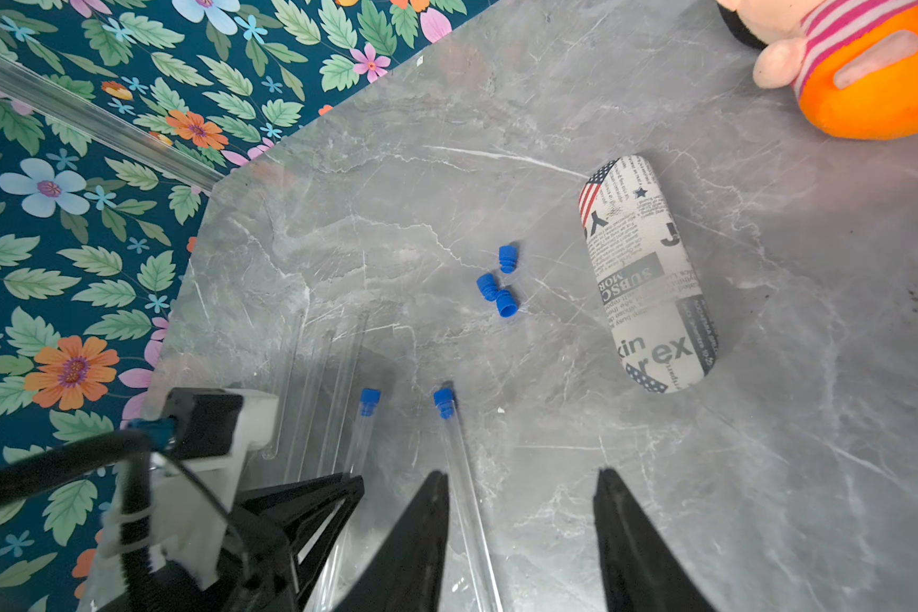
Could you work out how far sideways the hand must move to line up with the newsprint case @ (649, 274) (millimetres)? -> Right: 83 mm
